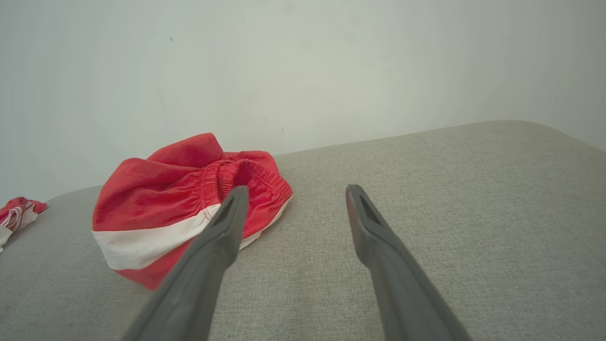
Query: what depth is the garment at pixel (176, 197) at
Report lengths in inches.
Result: That's 10 in.
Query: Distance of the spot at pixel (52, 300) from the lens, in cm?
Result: Its depth is about 24 cm.
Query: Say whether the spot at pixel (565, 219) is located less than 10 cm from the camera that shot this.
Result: no
